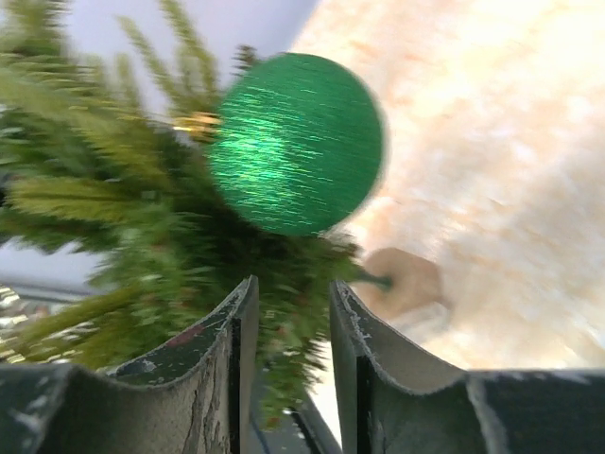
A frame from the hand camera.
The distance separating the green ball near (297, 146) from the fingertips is 5.1 centimeters.
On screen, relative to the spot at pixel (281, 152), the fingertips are lower.
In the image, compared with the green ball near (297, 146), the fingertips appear lower.
